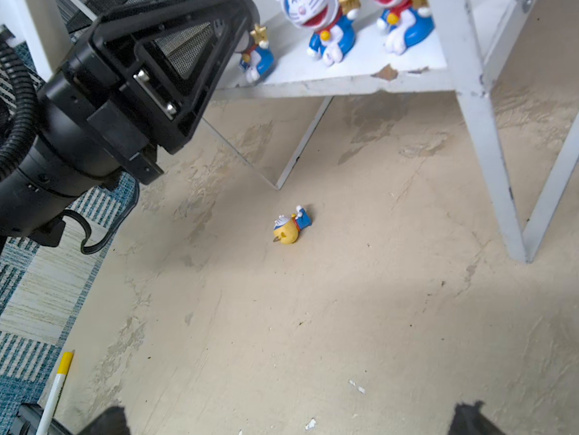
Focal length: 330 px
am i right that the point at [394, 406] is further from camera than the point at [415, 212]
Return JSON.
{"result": false}
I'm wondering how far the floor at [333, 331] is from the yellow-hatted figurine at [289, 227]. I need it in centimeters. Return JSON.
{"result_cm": 11.5}
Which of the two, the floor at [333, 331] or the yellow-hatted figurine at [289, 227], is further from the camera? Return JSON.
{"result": "yellow-hatted figurine"}
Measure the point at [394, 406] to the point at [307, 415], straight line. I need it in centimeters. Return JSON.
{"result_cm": 7.6}
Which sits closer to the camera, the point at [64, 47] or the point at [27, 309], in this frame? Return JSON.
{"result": "point at [64, 47]"}
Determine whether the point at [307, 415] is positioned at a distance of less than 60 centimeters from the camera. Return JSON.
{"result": true}
